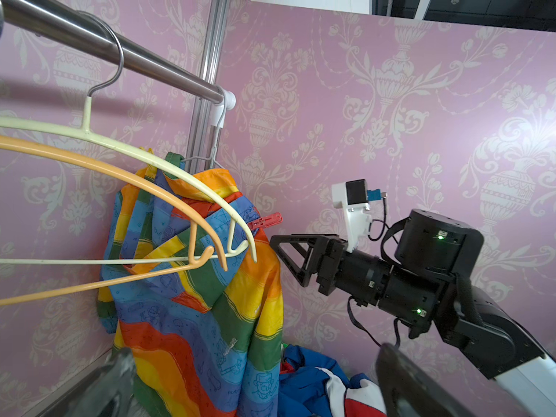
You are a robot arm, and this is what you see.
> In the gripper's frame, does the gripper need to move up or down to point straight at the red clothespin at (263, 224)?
down
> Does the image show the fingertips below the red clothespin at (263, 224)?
yes
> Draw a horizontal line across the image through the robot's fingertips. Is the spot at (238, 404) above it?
no
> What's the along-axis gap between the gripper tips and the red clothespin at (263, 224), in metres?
0.274
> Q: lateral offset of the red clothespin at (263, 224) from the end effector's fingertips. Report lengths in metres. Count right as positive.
+0.010
